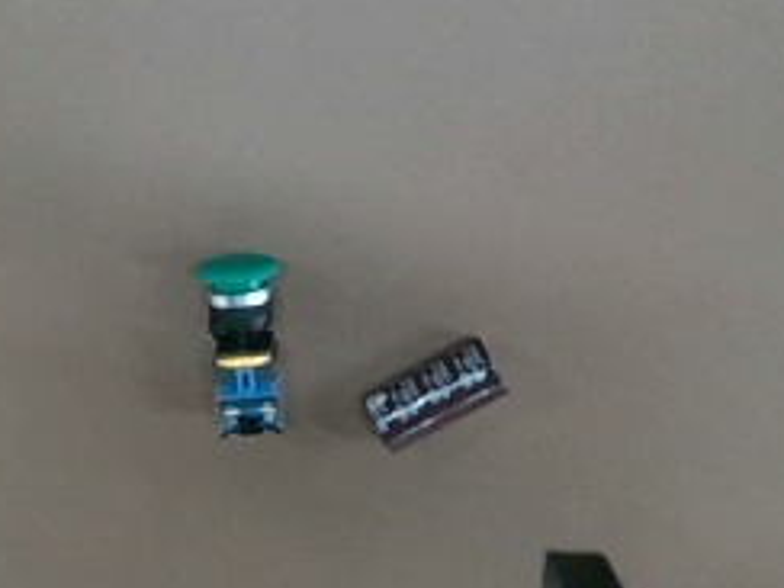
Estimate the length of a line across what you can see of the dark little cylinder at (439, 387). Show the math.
Actual size ~ 6.2 cm
Edges: (370, 424), (490, 362)
Size in pixels = sqrt((490 - 370)**2 + (424 - 362)**2) = 135 px
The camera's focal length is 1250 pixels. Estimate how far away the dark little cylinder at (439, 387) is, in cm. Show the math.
Depth = focal length * actual size / size in pixels = 1250 * 6.2 / 135 = 57.4 cm
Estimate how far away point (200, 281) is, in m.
0.560
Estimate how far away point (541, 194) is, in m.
0.581
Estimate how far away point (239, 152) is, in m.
0.582
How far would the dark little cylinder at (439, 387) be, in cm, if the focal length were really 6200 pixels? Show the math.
Depth = focal length * actual size / size in pixels = 6200 * 6.2 / 135 = 284.7 cm
